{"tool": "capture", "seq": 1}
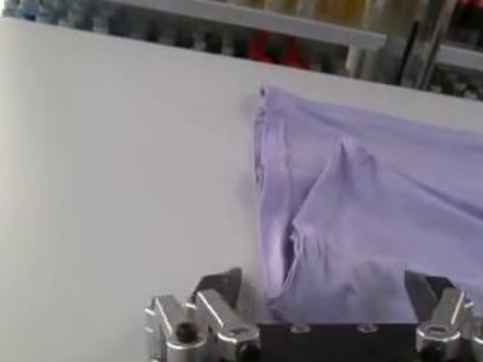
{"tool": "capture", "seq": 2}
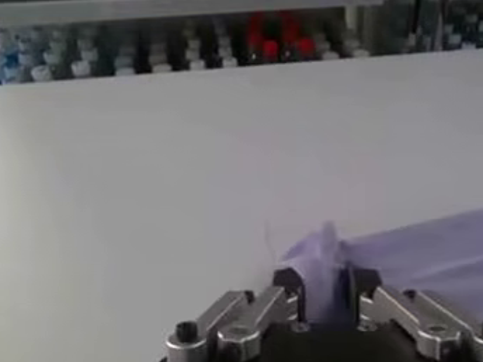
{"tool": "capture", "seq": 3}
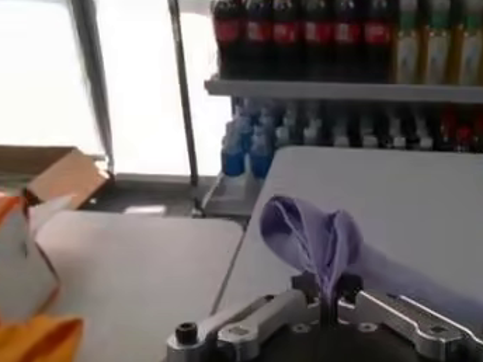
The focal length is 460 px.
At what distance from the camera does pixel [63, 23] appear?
184.3 cm.

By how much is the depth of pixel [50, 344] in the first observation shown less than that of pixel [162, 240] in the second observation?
5.8 cm.

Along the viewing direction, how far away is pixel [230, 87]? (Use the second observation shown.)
38.6 cm.

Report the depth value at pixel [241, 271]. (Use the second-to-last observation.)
23.7 cm.

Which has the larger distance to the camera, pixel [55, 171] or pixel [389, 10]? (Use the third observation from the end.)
Pixel [389, 10].

